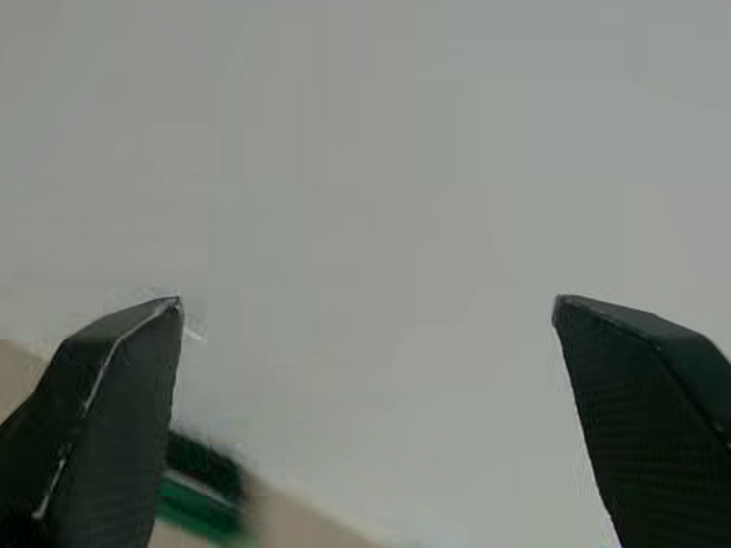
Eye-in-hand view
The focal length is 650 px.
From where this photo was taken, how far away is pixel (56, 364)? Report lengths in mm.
It's roughly 70 millimeters from the lens.
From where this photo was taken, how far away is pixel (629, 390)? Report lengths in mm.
It's roughly 84 millimeters from the lens.
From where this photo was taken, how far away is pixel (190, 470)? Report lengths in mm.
It's roughly 575 millimeters from the lens.
